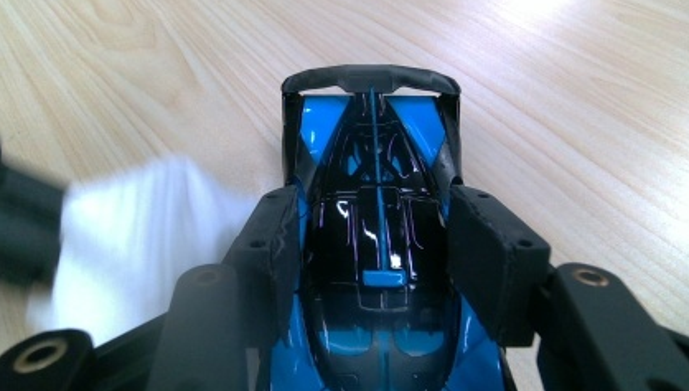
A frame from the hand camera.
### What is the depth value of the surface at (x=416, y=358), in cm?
It's about 8.7 centimetres away.

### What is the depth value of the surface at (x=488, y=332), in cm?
It's about 7.4 centimetres away.

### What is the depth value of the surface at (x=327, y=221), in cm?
It's about 9.7 centimetres away.

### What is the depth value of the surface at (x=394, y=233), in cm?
It's about 9.4 centimetres away.

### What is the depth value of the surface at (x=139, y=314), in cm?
It's about 10.7 centimetres away.

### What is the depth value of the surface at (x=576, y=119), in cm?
It's about 17.2 centimetres away.

